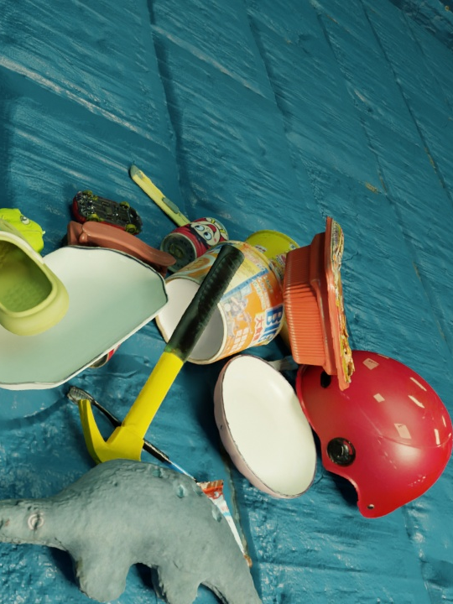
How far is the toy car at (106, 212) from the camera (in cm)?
104.5
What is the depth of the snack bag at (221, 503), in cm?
87.1
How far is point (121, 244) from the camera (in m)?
0.953
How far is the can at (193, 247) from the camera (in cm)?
110.7
